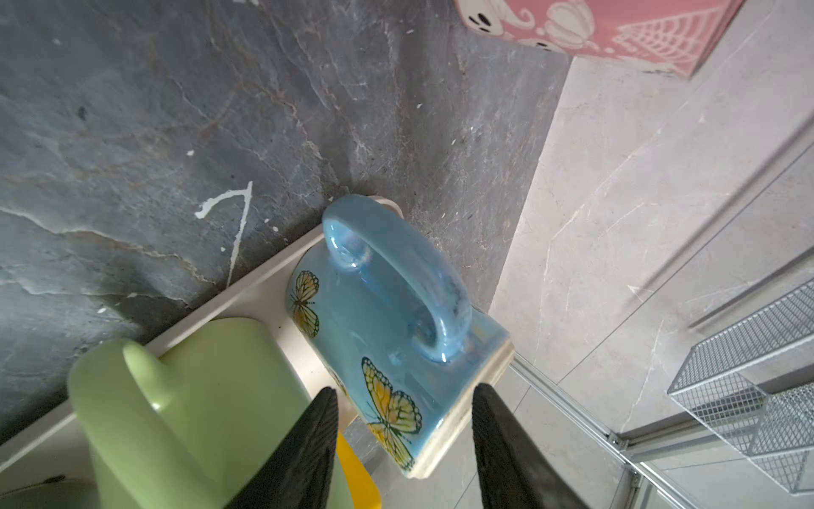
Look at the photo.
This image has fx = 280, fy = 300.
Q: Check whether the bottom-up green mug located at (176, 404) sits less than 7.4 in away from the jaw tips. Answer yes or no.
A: Yes.
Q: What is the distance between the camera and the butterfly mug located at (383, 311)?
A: Approx. 5.4 in.
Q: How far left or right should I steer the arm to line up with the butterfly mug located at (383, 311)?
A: 0.4 in to the left.
